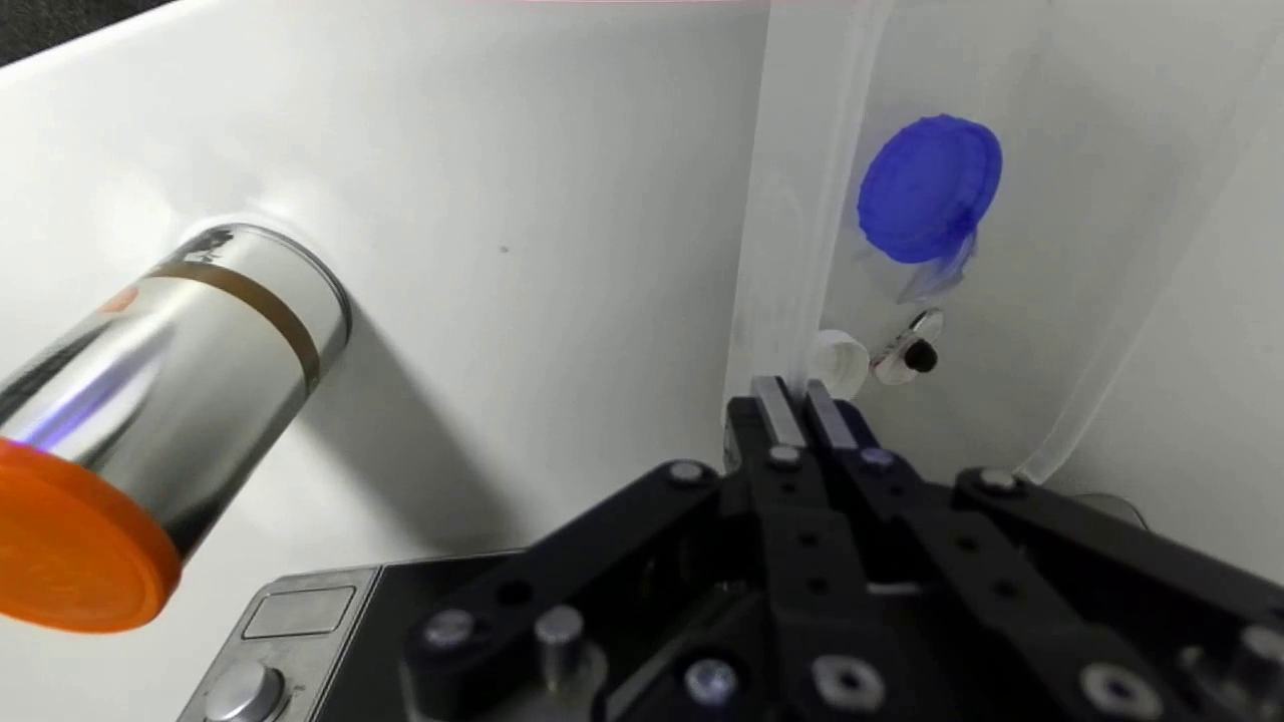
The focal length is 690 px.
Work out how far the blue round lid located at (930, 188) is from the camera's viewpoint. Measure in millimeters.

223

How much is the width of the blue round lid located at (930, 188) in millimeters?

42

